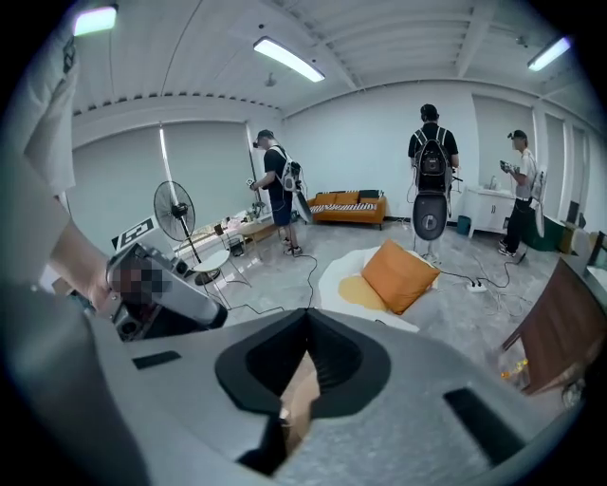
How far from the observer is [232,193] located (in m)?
2.804

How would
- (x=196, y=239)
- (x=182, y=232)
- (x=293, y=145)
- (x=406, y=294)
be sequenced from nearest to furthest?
(x=406, y=294)
(x=182, y=232)
(x=196, y=239)
(x=293, y=145)

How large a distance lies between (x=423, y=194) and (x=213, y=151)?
339.7 cm

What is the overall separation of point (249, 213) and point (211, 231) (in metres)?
0.876

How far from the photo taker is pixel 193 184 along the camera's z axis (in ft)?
6.936

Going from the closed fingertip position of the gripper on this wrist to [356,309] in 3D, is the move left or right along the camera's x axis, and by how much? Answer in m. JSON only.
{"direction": "right", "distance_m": 0.346}

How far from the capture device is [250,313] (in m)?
1.282

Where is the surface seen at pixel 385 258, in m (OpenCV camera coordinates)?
(0.632, 0.138, 1.037)

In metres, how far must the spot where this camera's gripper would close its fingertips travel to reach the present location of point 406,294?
0.963

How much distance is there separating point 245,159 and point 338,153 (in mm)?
2106

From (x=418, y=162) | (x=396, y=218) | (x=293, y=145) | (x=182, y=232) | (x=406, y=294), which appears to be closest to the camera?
(x=406, y=294)

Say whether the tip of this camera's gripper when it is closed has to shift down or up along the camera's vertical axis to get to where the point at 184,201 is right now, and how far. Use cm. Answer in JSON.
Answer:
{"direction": "up", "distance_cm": 60.9}

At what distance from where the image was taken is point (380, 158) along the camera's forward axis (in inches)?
94.82

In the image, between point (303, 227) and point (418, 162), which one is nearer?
point (418, 162)

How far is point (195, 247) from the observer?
2.175 meters

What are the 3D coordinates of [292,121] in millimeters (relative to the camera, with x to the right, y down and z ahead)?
(-326, -3098, 3088)

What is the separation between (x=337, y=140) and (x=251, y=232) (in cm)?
265.7

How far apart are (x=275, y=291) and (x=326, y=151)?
3.137 metres

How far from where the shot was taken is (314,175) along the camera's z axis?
343.7cm

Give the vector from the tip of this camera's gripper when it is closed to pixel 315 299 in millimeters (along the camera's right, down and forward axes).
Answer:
(105, 508, 1211)

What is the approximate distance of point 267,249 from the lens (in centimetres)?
258.5

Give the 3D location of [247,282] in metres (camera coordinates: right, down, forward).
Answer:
(-0.754, 0.537, 1.748)

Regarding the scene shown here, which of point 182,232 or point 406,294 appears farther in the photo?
point 182,232

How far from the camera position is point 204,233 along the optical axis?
2.421 m

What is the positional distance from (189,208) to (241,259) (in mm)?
1167

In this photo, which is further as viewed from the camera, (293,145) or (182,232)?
(293,145)

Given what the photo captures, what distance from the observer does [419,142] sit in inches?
37.39
